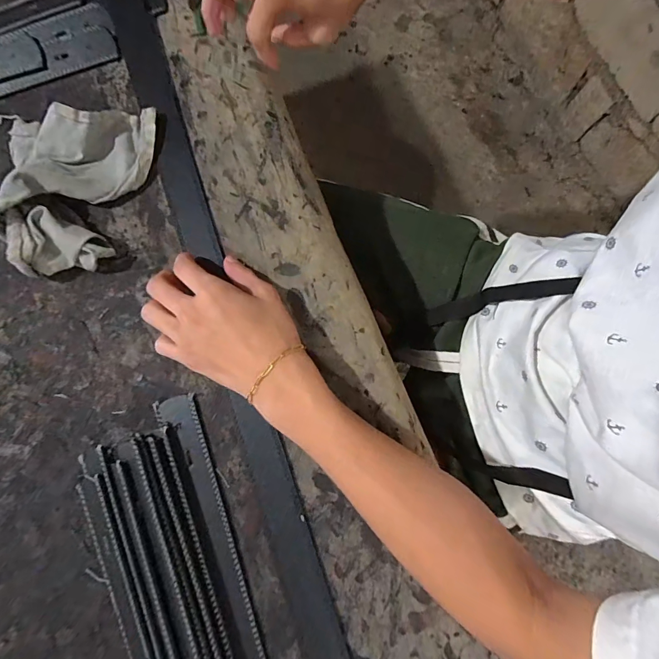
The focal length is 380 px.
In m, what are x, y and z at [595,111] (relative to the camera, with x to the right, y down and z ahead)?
(0.789, -0.646, 1.048)

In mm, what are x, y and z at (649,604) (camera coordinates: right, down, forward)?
(165, 141, 192)

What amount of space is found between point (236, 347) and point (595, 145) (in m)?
1.33

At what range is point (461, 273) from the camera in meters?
0.47

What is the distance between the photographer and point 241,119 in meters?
0.37

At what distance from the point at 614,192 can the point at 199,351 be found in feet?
4.42

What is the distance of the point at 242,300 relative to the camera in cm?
29.1

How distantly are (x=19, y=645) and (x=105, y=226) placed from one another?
341 millimetres

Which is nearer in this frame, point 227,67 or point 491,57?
point 227,67

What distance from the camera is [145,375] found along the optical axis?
341 millimetres

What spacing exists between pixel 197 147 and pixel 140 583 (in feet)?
1.21

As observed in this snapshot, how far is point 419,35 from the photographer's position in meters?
1.27

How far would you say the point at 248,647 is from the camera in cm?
30.0

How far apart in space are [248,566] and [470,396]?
0.27 metres

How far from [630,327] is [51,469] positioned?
0.46m

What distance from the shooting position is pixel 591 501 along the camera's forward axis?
0.29 m

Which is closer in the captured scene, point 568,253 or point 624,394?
point 624,394

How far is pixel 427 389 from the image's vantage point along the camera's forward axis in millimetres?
460

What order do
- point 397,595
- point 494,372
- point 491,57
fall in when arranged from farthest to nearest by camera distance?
point 491,57 > point 494,372 > point 397,595

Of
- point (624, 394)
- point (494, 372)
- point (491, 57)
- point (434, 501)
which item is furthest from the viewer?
point (491, 57)

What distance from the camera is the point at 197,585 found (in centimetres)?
29.8

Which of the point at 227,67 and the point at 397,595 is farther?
the point at 227,67

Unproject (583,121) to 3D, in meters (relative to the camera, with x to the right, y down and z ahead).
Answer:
(0.785, -0.643, 1.095)
